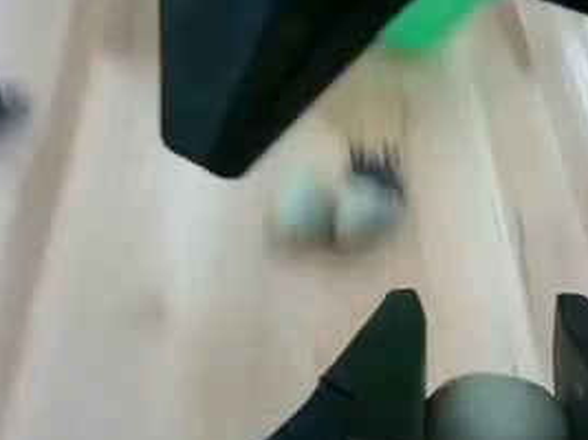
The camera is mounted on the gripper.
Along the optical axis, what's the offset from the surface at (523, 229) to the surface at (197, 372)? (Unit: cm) -7.9 centimetres
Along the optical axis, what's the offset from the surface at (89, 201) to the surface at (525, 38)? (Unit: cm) 14.7 centimetres
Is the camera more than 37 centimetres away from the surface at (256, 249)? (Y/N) N
